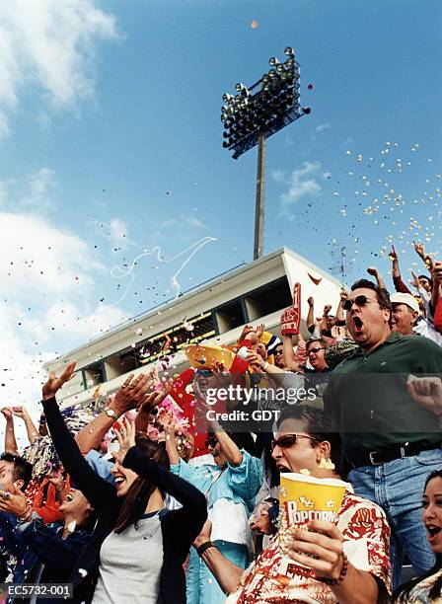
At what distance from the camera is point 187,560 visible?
3715 millimetres

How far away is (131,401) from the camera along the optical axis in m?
3.28

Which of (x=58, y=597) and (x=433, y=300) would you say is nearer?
(x=58, y=597)

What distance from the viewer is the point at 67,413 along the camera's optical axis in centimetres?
509

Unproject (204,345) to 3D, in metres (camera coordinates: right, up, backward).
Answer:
(-0.15, -0.40, -5.54)

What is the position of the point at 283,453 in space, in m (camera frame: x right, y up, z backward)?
(0.27, -0.65, -2.59)

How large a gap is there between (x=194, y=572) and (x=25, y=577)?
970mm

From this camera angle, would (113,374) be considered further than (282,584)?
Yes

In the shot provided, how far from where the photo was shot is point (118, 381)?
25906 mm

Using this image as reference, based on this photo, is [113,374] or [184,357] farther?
[113,374]

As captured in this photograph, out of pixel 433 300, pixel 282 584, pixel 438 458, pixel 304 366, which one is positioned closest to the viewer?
pixel 282 584

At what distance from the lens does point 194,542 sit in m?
2.77

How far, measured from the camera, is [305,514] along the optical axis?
164 cm

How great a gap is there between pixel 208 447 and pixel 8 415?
1890 millimetres

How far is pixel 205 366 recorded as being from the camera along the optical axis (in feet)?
17.9

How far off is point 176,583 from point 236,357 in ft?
9.62

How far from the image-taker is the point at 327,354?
172 inches

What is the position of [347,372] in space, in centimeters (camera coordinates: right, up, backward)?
(66, -37, -313)

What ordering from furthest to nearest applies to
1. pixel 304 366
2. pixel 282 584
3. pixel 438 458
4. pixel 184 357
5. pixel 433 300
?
pixel 184 357 → pixel 304 366 → pixel 433 300 → pixel 438 458 → pixel 282 584

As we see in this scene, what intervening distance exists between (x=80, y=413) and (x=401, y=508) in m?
3.22

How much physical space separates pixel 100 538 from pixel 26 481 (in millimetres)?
1988

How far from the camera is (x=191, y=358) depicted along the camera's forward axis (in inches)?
220

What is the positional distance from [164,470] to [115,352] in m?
24.1
